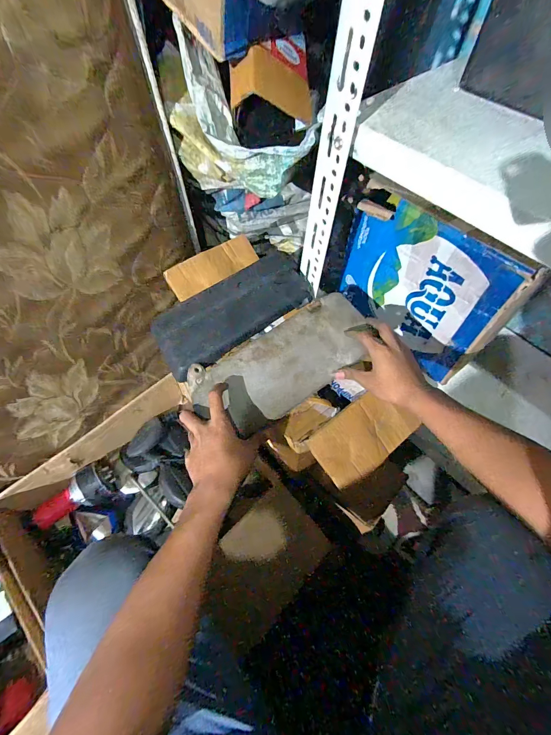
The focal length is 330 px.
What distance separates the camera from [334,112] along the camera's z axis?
40.6 cm

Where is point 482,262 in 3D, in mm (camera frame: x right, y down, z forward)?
(306, -155, 483)

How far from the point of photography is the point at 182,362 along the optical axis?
21.59 inches

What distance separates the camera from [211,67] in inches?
18.34

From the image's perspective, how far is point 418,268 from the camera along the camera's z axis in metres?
0.59

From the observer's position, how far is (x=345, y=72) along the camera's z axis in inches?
14.39

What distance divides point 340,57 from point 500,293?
1.248 ft

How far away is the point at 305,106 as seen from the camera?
0.49m

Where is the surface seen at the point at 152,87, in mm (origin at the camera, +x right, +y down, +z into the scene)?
(-169, -385, 451)

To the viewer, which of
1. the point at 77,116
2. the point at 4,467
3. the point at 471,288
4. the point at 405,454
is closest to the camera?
the point at 77,116

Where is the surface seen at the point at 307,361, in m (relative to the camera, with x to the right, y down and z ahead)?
(0.054, -0.010, 0.546)

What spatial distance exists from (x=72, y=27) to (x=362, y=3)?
1.003 ft

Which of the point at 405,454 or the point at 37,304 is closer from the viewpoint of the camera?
the point at 37,304

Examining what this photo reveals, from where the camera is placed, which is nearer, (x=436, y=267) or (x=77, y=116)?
(x=77, y=116)

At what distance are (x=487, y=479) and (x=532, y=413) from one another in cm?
47.6

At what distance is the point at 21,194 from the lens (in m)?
0.40

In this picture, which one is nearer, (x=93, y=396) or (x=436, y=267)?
(x=436, y=267)

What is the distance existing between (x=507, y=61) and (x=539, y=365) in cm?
64.2

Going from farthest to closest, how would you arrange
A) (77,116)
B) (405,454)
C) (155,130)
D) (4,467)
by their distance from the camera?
(405,454) → (4,467) → (155,130) → (77,116)

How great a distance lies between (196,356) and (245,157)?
0.30m

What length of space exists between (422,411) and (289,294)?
31.8 cm

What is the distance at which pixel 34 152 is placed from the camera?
0.39 m

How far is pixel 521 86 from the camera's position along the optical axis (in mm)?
406
